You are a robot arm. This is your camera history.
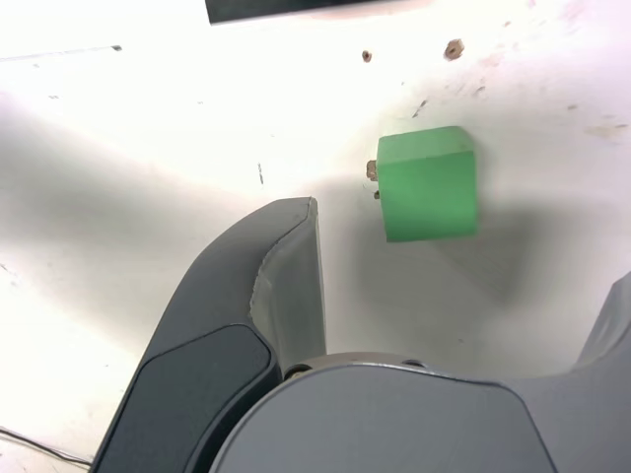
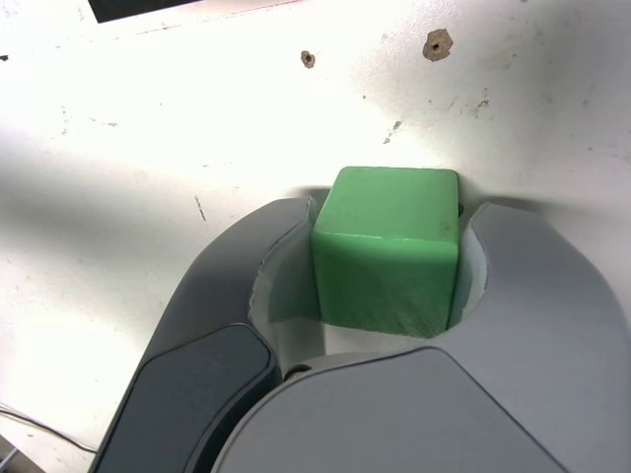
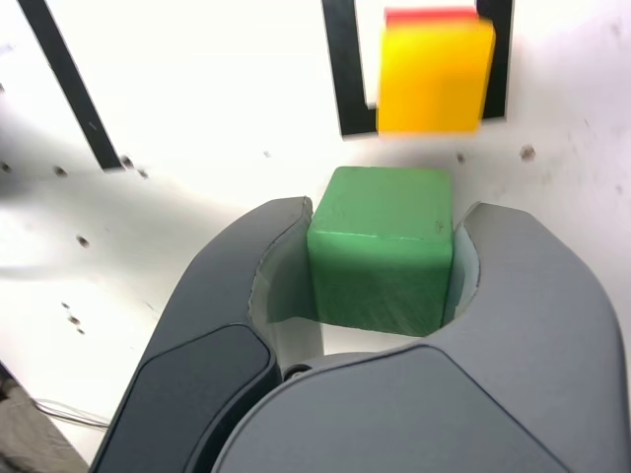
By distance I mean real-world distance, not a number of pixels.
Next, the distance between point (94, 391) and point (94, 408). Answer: The distance is about 4.0 centimetres.
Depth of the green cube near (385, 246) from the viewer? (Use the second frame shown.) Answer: It's about 10.4 centimetres away.
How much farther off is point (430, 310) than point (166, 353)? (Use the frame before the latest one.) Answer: Depth difference is 3.9 centimetres.
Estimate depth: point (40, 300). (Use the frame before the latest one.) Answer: Estimated at 26.5 centimetres.
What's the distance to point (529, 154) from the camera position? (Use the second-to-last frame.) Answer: Point (529, 154) sits about 11.8 centimetres away.
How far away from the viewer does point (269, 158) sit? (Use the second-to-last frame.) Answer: I'd say 14.5 centimetres.
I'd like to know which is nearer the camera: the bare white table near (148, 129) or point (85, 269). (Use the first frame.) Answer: Looks like the bare white table near (148, 129).
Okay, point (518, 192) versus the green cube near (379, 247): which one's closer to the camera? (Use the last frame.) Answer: The green cube near (379, 247).
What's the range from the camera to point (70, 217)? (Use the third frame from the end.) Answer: Roughly 25.6 centimetres.
